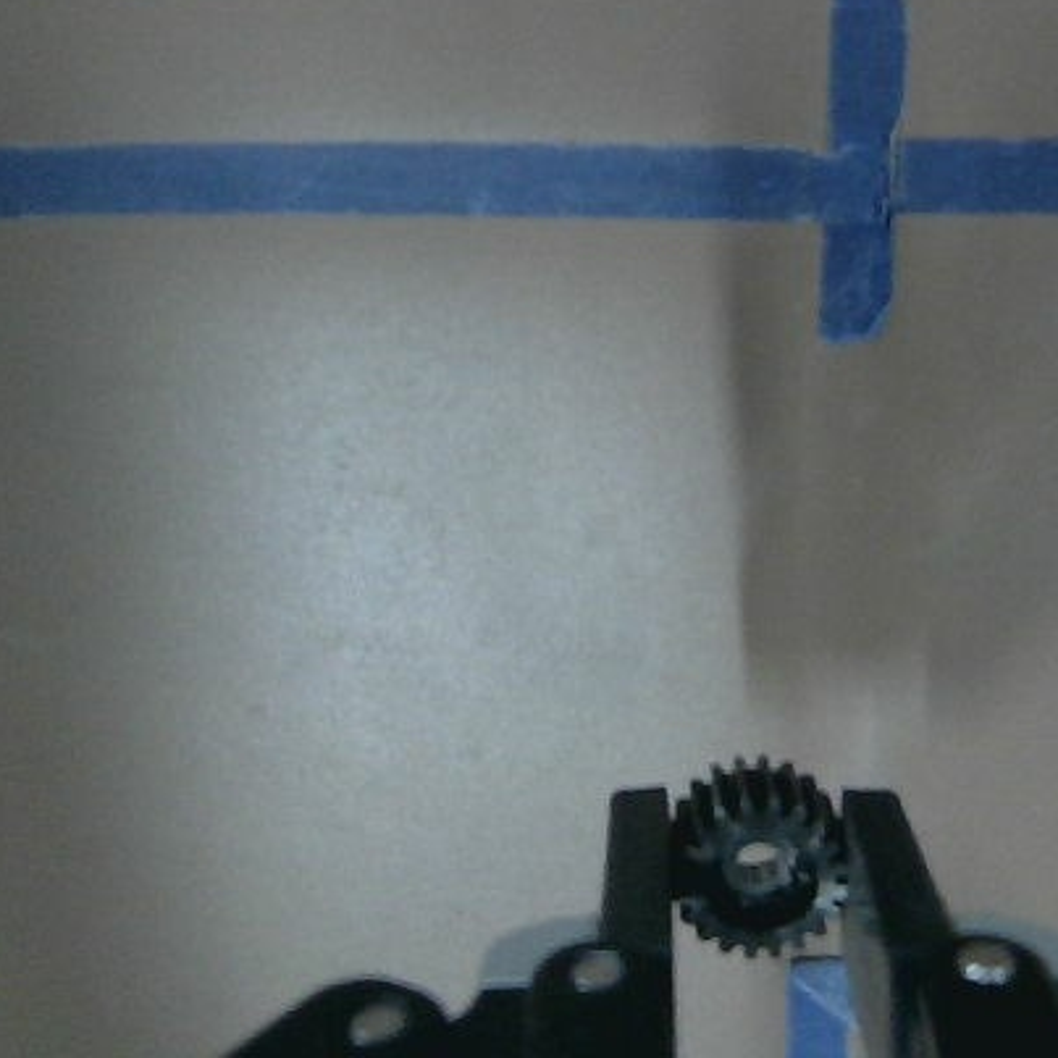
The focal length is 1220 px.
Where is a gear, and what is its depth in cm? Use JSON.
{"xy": [754, 833], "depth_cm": 15.3}
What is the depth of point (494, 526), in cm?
18.3
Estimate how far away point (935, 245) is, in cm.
16.6
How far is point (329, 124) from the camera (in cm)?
17.0
